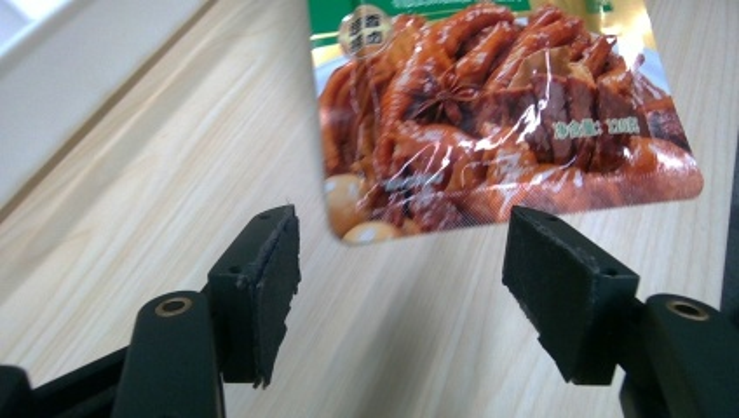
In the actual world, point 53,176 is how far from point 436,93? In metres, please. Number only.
0.173
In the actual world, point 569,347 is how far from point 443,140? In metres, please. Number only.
0.101
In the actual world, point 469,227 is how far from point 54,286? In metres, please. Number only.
0.163
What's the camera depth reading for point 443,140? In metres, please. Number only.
0.157
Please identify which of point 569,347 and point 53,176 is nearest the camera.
point 569,347
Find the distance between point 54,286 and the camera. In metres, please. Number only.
0.144
